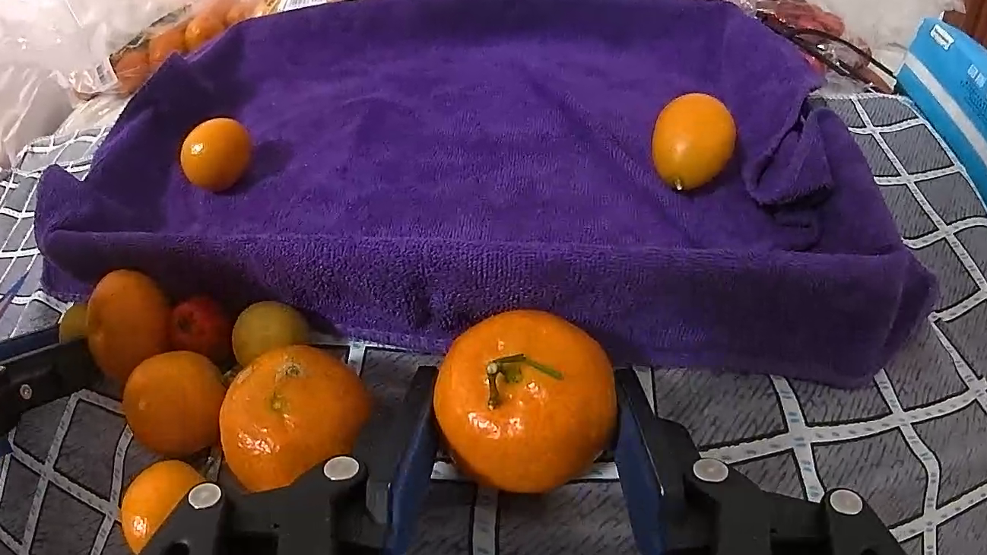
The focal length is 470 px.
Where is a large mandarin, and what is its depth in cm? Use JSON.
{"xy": [523, 398], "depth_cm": 9.1}
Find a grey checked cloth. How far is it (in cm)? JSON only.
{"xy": [896, 467], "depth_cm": 9.3}
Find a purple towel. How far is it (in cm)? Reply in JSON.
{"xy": [480, 171], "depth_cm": 18.0}
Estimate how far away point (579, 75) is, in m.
0.226
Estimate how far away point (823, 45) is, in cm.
24.3
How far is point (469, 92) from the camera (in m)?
0.220
